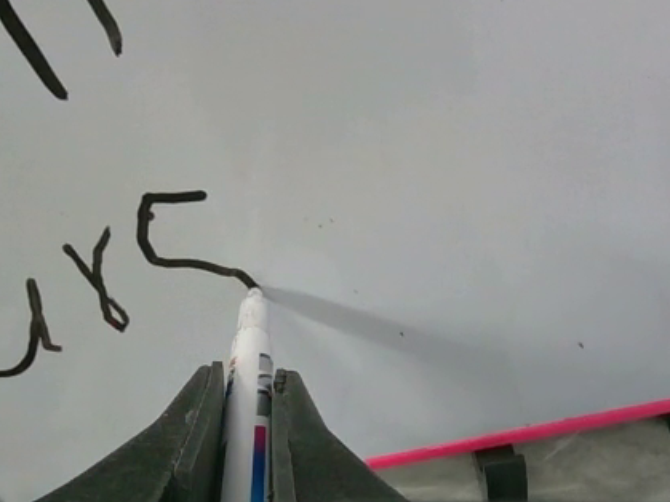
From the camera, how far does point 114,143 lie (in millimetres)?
174

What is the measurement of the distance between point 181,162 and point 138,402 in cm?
9.0

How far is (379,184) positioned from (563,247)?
0.054 metres

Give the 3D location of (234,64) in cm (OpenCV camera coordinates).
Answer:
(-2.4, -4.3, 16.4)

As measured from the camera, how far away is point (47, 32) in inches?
6.22

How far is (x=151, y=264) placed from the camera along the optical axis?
19.4cm

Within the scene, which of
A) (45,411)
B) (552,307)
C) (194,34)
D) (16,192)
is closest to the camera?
(194,34)

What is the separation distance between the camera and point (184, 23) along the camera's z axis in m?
0.158

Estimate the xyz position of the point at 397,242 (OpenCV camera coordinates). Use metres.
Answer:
(0.016, -0.002, 0.192)

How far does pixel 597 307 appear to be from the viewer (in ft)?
0.675

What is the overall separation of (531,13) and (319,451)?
0.367 ft

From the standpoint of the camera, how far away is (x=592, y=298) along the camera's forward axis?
204 millimetres

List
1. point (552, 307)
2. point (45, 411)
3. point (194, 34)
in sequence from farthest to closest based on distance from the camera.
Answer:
point (45, 411) → point (552, 307) → point (194, 34)

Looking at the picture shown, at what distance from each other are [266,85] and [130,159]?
1.59 inches

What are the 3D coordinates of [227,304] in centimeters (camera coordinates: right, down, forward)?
(-3.2, 1.6, 20.3)

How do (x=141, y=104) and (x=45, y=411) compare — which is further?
(x=45, y=411)

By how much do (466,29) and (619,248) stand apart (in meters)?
0.076

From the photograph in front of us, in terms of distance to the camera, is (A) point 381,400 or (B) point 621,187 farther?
(A) point 381,400

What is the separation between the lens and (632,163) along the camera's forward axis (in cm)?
18.1

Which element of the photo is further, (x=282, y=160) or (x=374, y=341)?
(x=374, y=341)

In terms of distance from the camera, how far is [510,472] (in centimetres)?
23.2

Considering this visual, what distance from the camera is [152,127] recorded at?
0.171m

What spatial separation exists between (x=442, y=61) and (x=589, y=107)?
3.8 centimetres
